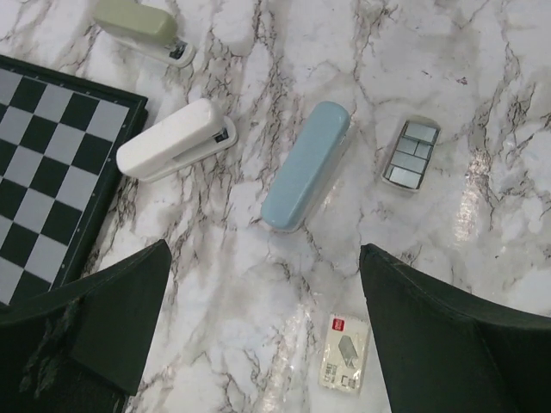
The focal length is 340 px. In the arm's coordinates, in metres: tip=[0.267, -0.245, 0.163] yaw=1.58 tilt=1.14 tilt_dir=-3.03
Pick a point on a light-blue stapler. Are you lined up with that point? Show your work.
Light-blue stapler: pixel (316, 152)
Spot straight below the gripper: (308, 274)
Gap right in the image ≈ 0.016 m
Gap up in the image ≈ 0.086 m
Image right, in the arm's axes = (cos(yaw), sin(yaw)) = (cos(1.58), sin(1.58)) = (-0.009, 1.000)
Image up, in the arm's axes = (-sin(yaw), cos(yaw)) = (-1.000, -0.009)
Move = gap right * image right + gap up * image up = 0.016 * (-0.009, 1.000) + 0.086 * (-1.000, -0.009) = (-0.086, 0.015) m
Goal = tip + move = (0.267, -0.245) + (-0.086, 0.015) = (0.181, -0.230) m
Length of the move = sqrt((-0.086)^2 + 0.015^2) = 0.087 m
Lined up (within 0.02 m)? 0.087 >= 0.02, so no
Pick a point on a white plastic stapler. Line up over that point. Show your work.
White plastic stapler: pixel (195, 132)
Spot straight below the gripper: (308, 274)
Gap right in the image ≈ -0.080 m
Gap up in the image ≈ 0.111 m
Image right, in the arm's axes = (cos(yaw), sin(yaw)) = (cos(1.58), sin(1.58)) = (-0.009, 1.000)
Image up, in the arm's axes = (-sin(yaw), cos(yaw)) = (-1.000, -0.009)
Move = gap right * image right + gap up * image up = -0.080 * (-0.009, 1.000) + 0.111 * (-1.000, -0.009) = (-0.110, -0.081) m
Goal = tip + move = (0.267, -0.245) + (-0.110, -0.081) = (0.157, -0.326) m
Length of the move = sqrt((-0.110)^2 + (-0.081)^2) = 0.137 m
Lined up already (within 0.02 m)? 0.137 >= 0.02, so no
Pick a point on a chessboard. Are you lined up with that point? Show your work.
Chessboard: pixel (65, 124)
Spot straight below the gripper: (308, 274)
Gap right in the image ≈ -0.235 m
Gap up in the image ≈ 0.150 m
Image right, in the arm's axes = (cos(yaw), sin(yaw)) = (cos(1.58), sin(1.58)) = (-0.009, 1.000)
Image up, in the arm's axes = (-sin(yaw), cos(yaw)) = (-1.000, -0.009)
Move = gap right * image right + gap up * image up = -0.235 * (-0.009, 1.000) + 0.150 * (-1.000, -0.009) = (-0.148, -0.236) m
Goal = tip + move = (0.267, -0.245) + (-0.148, -0.236) = (0.119, -0.481) m
Length of the move = sqrt((-0.148)^2 + (-0.236)^2) = 0.279 m
Lined up (within 0.02 m)? 0.279 >= 0.02, so no
